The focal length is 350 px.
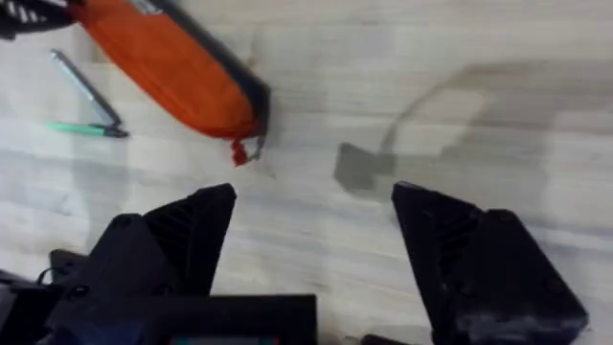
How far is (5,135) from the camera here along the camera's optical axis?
0.55 metres

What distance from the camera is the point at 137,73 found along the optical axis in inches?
12.50

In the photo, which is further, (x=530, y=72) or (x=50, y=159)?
(x=50, y=159)

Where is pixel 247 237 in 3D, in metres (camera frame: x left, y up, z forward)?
(0.077, -0.085, 0.430)

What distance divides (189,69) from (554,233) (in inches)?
14.63

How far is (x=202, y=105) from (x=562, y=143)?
0.32 m

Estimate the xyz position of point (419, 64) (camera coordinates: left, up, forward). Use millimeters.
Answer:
(-102, 97, 331)

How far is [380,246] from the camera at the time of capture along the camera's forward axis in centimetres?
37.4

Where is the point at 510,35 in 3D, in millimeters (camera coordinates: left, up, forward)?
(-172, 114, 302)

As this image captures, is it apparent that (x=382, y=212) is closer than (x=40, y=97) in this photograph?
Yes

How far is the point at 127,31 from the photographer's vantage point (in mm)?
334

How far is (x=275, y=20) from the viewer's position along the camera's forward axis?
1.215ft

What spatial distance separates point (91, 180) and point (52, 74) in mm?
159

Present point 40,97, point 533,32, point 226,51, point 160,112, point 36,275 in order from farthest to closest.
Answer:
point 36,275, point 40,97, point 160,112, point 226,51, point 533,32

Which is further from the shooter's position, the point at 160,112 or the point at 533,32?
the point at 160,112

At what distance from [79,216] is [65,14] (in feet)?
1.02

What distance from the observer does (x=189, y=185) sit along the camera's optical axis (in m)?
0.45

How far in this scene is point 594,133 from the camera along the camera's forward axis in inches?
11.58

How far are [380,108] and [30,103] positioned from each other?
1.694 ft

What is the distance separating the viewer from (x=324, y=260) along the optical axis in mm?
400

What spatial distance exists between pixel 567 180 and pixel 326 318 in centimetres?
28.6

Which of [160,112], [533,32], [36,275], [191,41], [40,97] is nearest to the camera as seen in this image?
[533,32]

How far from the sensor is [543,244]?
32.2 centimetres
